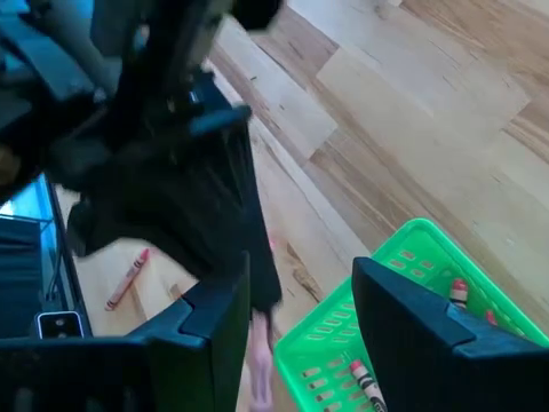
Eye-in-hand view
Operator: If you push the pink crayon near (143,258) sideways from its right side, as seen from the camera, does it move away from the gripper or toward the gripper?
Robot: Away from the gripper
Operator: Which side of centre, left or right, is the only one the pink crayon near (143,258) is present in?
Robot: Left
